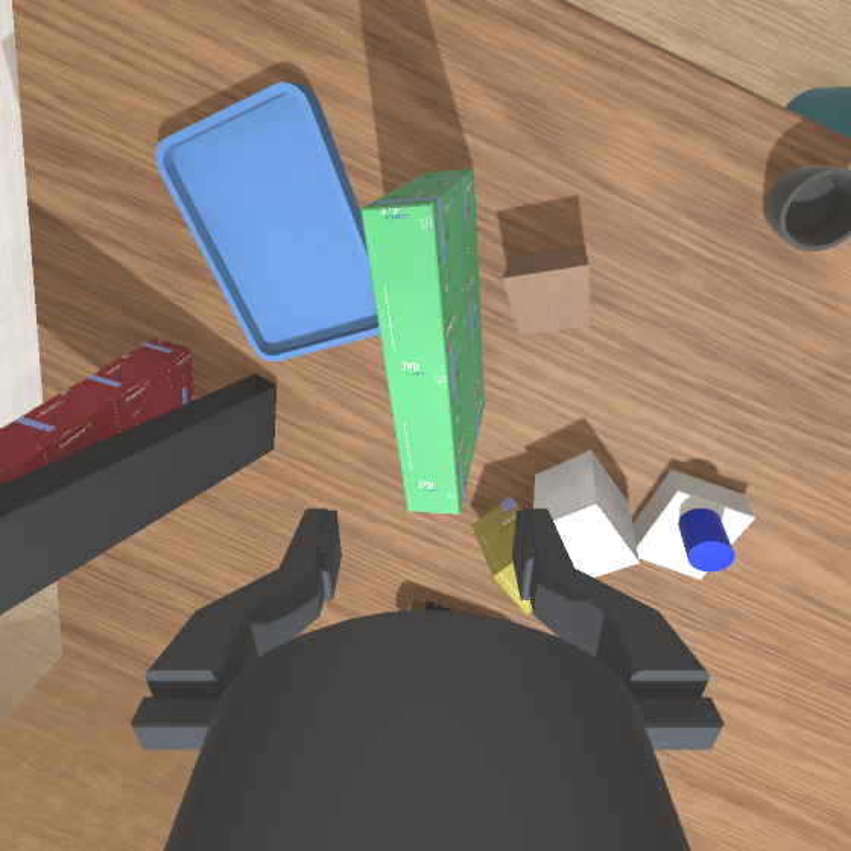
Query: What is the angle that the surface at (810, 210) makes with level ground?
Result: 0 deg
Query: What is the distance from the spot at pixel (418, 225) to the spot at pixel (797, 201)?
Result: 23 cm
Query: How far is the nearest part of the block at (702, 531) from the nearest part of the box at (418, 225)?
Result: 16 cm
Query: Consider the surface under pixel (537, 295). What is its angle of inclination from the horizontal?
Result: 42 deg
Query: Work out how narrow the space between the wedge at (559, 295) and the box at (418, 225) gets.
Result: 2 cm
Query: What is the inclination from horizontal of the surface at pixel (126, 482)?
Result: 71 deg
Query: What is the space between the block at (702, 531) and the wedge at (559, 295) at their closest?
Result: 14 cm
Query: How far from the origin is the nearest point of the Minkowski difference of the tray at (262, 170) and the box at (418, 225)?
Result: 3 cm
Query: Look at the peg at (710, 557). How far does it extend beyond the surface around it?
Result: 4 cm
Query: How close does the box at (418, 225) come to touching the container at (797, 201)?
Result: 17 cm
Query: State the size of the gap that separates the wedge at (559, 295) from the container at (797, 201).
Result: 10 cm
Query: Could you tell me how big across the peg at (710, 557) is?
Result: 3 cm
